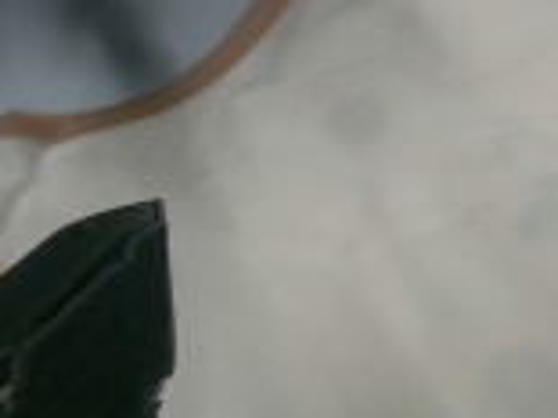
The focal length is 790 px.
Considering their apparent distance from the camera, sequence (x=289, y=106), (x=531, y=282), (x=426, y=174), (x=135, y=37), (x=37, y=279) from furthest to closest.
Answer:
(x=135, y=37) > (x=289, y=106) > (x=426, y=174) > (x=531, y=282) > (x=37, y=279)

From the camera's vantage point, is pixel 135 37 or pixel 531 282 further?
pixel 135 37

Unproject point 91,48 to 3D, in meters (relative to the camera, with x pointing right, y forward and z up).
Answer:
(-0.071, 0.325, 0.063)

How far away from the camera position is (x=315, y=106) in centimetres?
27.6

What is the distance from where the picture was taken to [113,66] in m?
0.315

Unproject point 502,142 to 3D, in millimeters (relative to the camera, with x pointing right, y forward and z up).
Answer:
(73, 246, 22)

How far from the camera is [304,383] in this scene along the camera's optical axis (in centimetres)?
20.8

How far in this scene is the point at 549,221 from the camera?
8.75 inches

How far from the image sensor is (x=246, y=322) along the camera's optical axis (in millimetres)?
224

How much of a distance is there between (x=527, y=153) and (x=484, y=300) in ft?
0.189

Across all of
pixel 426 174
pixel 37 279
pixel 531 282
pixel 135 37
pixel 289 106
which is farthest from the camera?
pixel 135 37

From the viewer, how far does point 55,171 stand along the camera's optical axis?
28.2 cm

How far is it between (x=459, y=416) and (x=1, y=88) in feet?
0.718

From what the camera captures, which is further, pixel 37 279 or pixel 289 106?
pixel 289 106

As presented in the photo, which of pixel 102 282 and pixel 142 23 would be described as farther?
pixel 142 23

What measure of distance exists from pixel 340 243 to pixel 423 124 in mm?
54

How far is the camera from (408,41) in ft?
0.946

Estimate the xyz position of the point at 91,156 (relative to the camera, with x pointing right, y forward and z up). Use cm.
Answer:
(-6.2, 28.3, 1.8)

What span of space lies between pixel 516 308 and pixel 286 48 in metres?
0.142

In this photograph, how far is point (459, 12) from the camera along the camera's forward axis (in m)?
0.293

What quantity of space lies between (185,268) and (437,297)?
7.6 cm

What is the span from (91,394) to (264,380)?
13.9 centimetres

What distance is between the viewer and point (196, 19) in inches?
12.81
